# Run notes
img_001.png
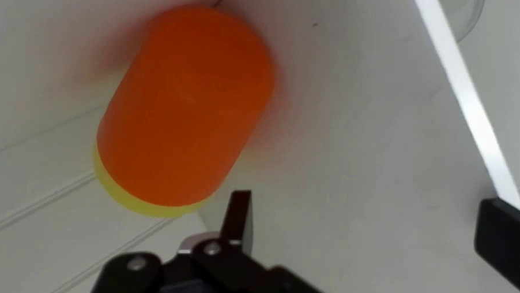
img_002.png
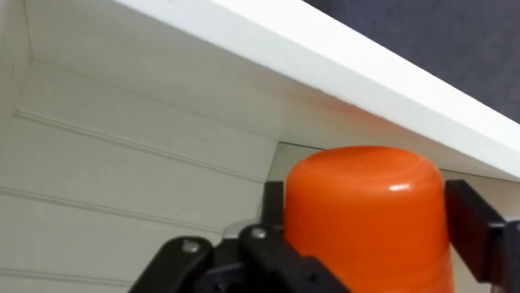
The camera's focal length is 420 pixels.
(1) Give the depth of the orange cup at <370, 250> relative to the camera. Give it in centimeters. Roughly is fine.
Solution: 14
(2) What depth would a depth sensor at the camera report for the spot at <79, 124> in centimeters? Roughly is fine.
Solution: 38
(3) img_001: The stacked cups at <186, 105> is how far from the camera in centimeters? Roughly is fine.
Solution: 18
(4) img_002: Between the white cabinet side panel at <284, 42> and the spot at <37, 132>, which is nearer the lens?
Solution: white cabinet side panel at <284, 42>
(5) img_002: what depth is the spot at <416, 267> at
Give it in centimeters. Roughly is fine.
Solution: 14
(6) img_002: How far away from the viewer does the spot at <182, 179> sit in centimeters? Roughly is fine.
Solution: 43
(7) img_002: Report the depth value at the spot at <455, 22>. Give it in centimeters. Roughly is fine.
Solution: 235
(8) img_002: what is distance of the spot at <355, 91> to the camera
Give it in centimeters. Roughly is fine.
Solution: 15
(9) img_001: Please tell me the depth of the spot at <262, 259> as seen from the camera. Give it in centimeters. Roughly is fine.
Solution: 34
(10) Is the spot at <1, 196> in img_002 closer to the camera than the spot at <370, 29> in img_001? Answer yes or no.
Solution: No.
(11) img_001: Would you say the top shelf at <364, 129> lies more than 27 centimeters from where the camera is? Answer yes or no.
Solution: No.
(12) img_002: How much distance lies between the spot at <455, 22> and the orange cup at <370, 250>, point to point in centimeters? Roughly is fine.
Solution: 257
